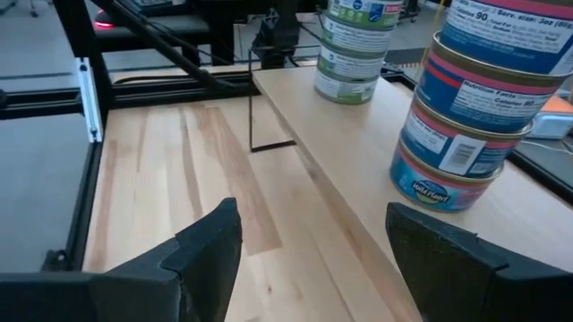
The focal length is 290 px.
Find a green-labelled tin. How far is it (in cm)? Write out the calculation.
Position in the image: (369, 16)
Opposite edges: (329, 14), (398, 14)
Size in the image = 398 - 329 = 69 px
Real size: about 7.5 cm
Depth = focal length * real size / size in the image = 290 * 7.5 / 69 = 31.5 cm
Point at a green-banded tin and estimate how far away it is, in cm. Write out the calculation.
Position in the image: (341, 65)
Opposite edges: (319, 58), (379, 70)
Size in the image = sqrt((379 - 319)^2 + (70 - 58)^2) = 61 px
Real size: about 7.6 cm
Depth = focal length * real size / size in the image = 290 * 7.6 / 61 = 36.1 cm
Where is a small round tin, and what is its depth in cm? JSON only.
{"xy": [446, 192], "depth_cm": 22.9}
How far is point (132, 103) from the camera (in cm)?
59.5
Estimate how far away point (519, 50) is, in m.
0.158
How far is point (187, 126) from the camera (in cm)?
56.3
